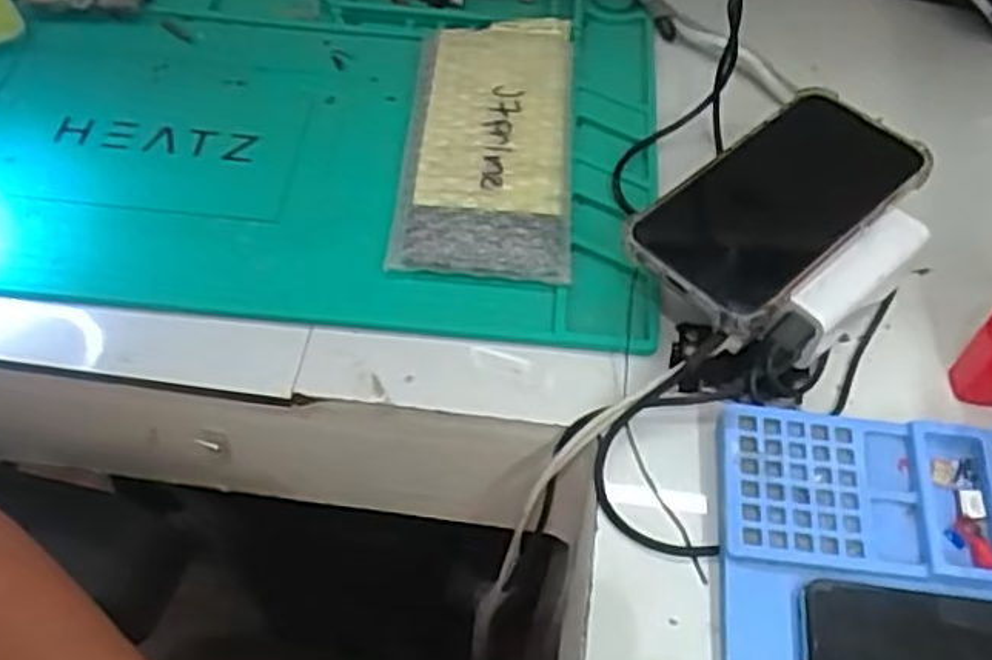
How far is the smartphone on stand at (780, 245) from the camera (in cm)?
43.9
